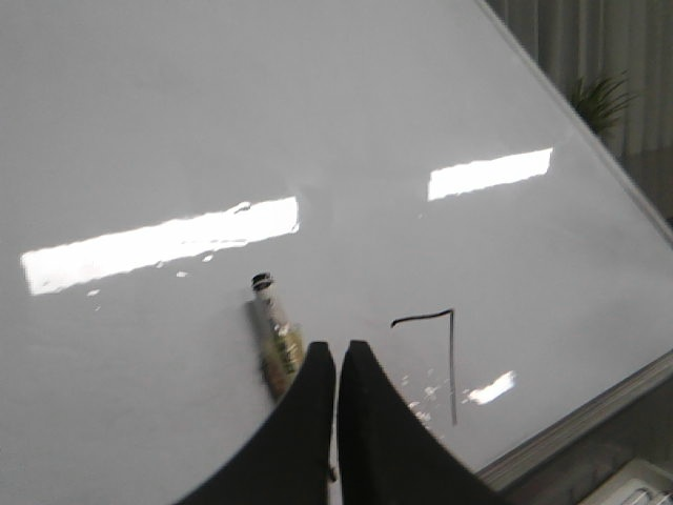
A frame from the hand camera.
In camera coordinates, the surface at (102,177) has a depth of 37 centimeters.
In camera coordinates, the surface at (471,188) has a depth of 53 centimeters.
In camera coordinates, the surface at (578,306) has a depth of 50 centimeters.
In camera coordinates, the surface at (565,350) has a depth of 47 centimeters.
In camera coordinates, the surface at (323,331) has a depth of 38 centimeters.
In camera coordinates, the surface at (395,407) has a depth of 9 centimeters.
